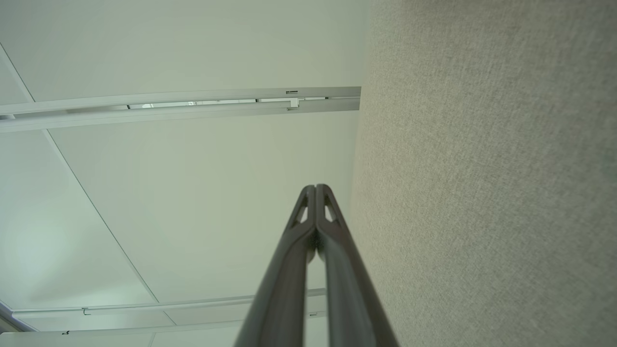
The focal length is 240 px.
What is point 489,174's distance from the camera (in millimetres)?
162

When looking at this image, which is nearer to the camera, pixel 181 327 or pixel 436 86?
pixel 436 86

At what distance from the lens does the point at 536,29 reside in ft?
0.41

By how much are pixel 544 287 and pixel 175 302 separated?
125.6cm

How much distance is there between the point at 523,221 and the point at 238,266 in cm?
97.3

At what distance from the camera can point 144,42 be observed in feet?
1.92

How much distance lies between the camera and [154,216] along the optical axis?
2.630 feet

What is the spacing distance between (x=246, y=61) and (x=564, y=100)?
628mm

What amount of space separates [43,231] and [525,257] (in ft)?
4.20

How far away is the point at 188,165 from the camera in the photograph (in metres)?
0.73

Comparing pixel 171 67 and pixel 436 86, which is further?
pixel 171 67

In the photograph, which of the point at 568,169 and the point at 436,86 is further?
the point at 436,86

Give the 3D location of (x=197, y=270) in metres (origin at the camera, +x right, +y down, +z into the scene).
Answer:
(-0.439, 0.397, 0.941)

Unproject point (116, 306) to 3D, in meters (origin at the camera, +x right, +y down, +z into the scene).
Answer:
(-0.837, 0.590, 0.999)

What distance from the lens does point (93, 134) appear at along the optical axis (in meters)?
0.67

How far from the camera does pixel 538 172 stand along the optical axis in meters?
0.13

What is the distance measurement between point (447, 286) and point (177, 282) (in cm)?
106.5

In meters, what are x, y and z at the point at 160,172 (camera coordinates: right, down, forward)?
(-0.457, 0.002, 0.729)

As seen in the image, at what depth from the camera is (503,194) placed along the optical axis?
0.15 meters

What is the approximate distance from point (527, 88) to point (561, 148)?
0.04 m

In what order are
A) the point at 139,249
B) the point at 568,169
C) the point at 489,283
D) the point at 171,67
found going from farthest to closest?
the point at 139,249, the point at 171,67, the point at 489,283, the point at 568,169

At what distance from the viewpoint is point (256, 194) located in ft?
2.62

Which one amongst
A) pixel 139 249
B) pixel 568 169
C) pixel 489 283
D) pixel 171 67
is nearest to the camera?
pixel 568 169
